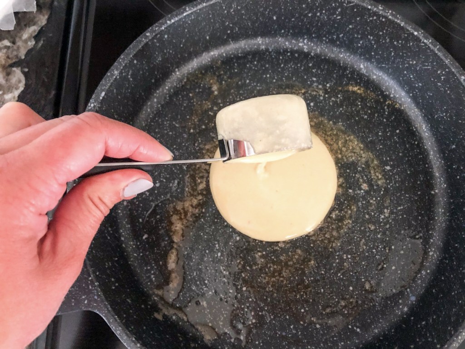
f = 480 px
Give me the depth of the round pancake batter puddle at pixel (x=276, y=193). 13.9 inches.
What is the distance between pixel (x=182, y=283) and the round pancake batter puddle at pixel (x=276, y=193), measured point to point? 3.7 inches.
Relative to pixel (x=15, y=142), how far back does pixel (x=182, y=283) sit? 3.5 inches.
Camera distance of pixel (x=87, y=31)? 14.3 inches.
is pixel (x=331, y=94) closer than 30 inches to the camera Yes.
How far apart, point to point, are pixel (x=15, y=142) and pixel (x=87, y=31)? 5.6 inches.
